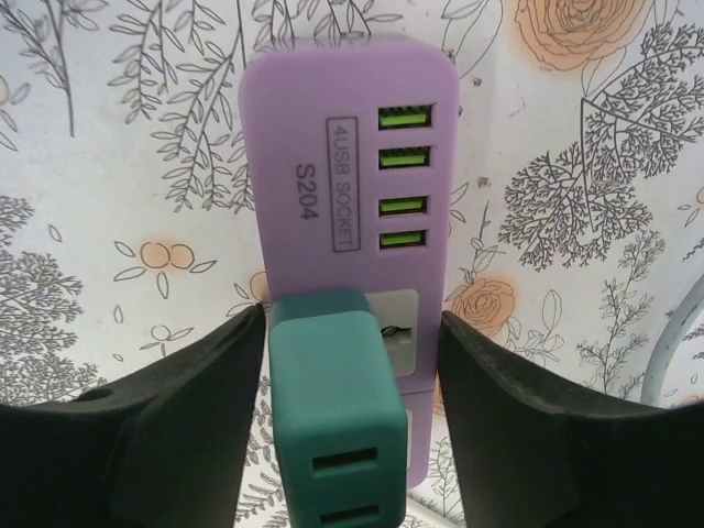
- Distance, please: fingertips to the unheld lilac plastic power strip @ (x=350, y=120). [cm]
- 7.4 cm
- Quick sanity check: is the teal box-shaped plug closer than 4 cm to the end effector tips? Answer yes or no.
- no
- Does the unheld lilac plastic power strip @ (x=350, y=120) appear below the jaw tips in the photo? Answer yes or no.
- no
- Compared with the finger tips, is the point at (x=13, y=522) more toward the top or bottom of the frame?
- bottom
